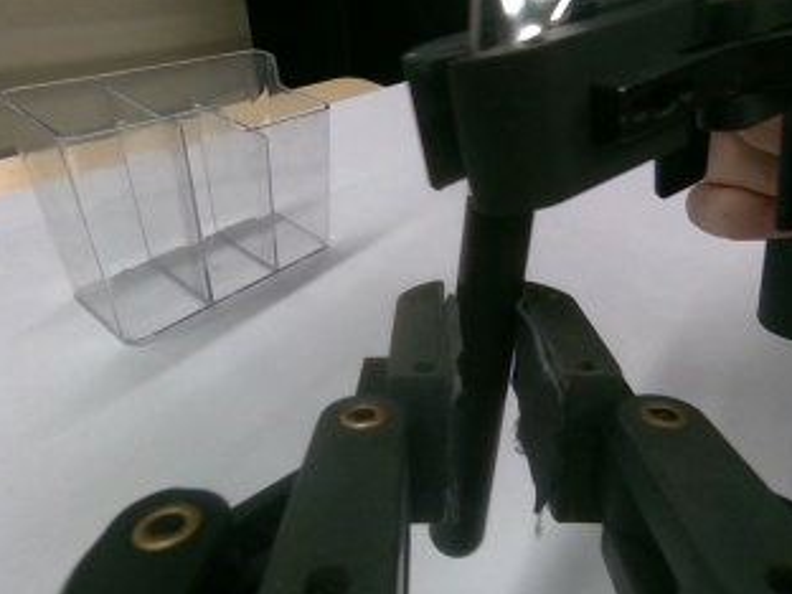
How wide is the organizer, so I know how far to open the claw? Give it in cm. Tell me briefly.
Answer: About 13.2 cm.
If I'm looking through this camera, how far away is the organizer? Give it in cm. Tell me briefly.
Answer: 22.3 cm from the camera.
